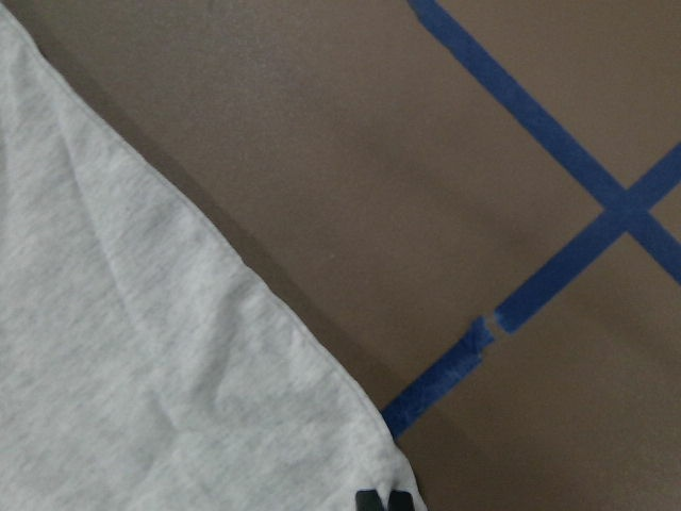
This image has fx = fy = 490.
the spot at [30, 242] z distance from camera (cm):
18
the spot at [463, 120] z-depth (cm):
18
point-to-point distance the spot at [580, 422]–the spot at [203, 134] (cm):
17
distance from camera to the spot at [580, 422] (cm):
16
